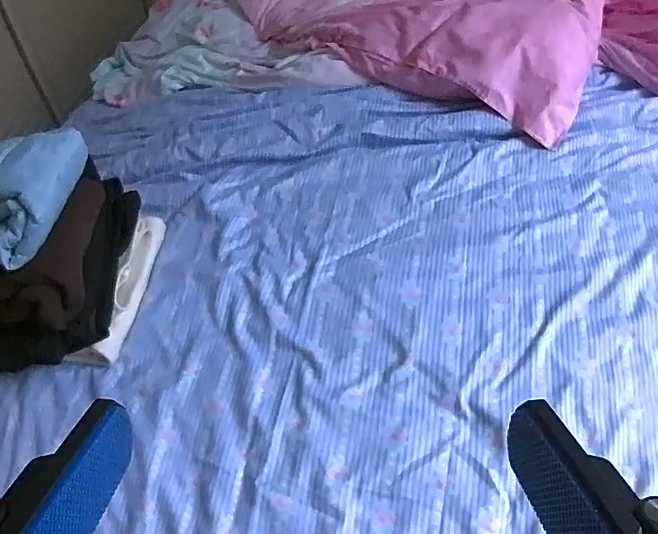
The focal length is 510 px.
Quick one: depth of pixel [322, 97] in centimeters?
=> 85.7
Tell me the distance from the viewpoint to pixel [82, 157]. (Unit: centimeters)
=> 54.4
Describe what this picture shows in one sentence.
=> A gripper's two blue-and-black fingers reach over a bed with a wrinkled blue striped, flowered sheet, with a stack of folded clothes at the left and pink bedding at the top.
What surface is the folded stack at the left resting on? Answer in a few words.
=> A bed with a blue sheet
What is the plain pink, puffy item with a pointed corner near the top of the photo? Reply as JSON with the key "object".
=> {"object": "pillow"}
What's the distance from my viewpoint to the bed @ [436, 348] in centimeters?
=> 53.2
